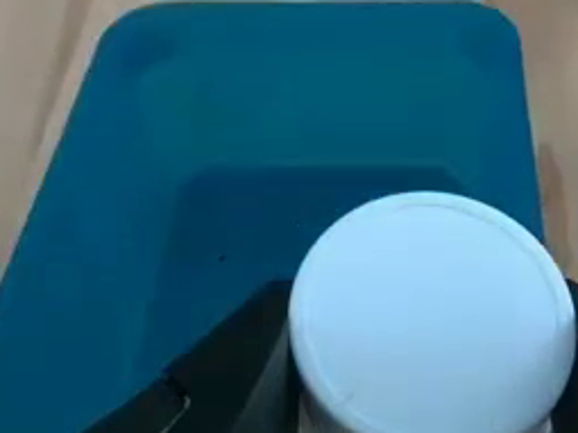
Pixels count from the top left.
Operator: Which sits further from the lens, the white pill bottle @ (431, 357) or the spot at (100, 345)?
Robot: the spot at (100, 345)
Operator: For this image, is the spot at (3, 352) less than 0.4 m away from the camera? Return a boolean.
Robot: true
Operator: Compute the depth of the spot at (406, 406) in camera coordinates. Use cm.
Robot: 8.3 cm
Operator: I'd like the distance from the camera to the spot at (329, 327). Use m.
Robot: 0.089 m
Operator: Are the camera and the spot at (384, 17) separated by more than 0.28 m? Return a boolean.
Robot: false
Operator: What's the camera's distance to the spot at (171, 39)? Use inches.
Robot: 9.2 in
